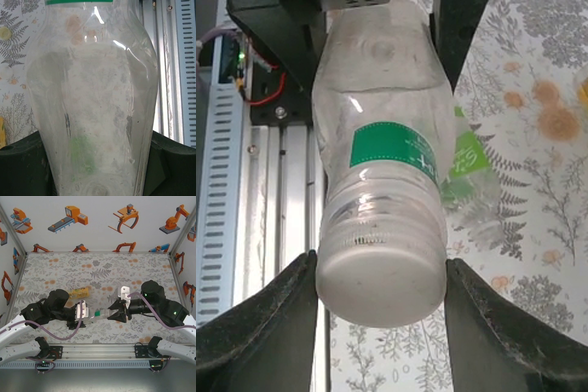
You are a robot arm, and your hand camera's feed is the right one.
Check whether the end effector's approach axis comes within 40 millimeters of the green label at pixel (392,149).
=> yep
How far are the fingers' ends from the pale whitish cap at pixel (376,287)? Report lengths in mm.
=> 12
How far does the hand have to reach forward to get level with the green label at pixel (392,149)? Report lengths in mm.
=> 37
